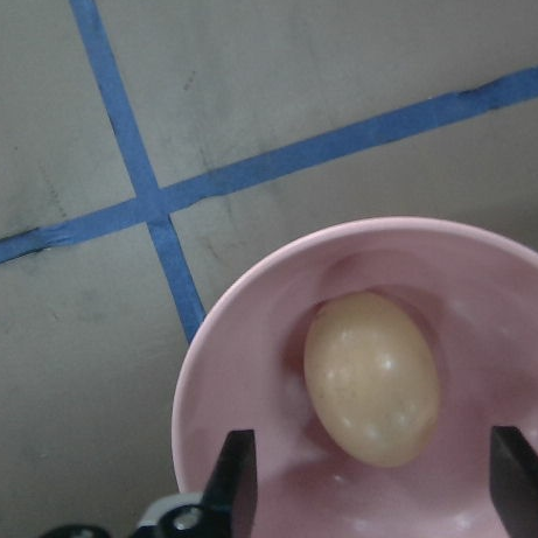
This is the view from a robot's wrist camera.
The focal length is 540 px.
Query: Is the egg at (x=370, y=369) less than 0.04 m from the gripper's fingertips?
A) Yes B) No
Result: A
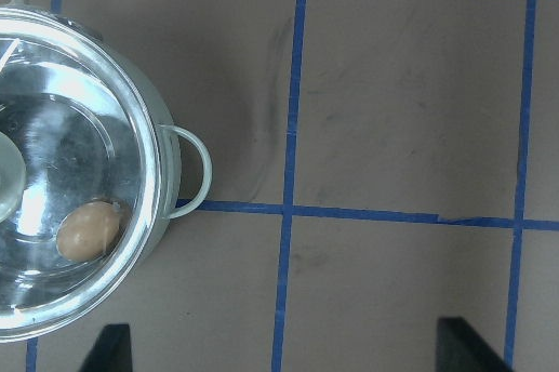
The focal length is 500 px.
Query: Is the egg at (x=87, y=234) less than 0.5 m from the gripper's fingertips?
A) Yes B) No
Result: A
